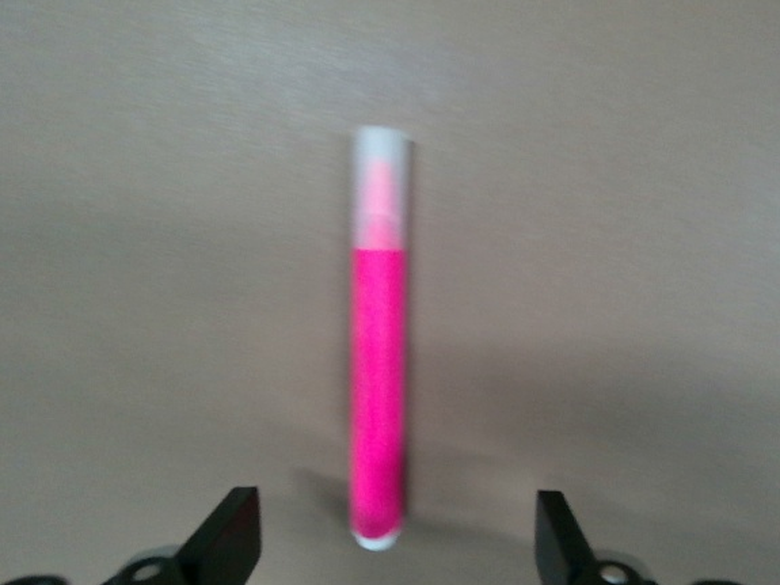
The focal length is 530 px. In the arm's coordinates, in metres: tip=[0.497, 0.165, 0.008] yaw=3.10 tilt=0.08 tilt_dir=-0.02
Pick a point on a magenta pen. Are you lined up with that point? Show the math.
Magenta pen: pixel (379, 384)
Going straight down, the gripper lands at: (406, 494)
Offset right in the image ≈ -0.008 m
Offset up in the image ≈ 0.039 m
Image right, in the arm's axes = (cos(yaw), sin(yaw)) = (cos(3.10), sin(3.10)) = (-0.999, 0.042)
Image up, in the arm's axes = (-sin(yaw), cos(yaw)) = (-0.042, -0.999)
Move = offset right × image right + offset up × image up = -0.008 × (-0.999, 0.042) + 0.039 × (-0.042, -0.999) = (0.006, -0.039) m
Goal = tip + move = (0.497, 0.165) + (0.006, -0.039) = (0.503, 0.126) m
Length of the move = √(0.006² + (-0.039)²) = 0.039 m
Lined up (within 0.02 m)? 0.039 ≥ 0.02, so no
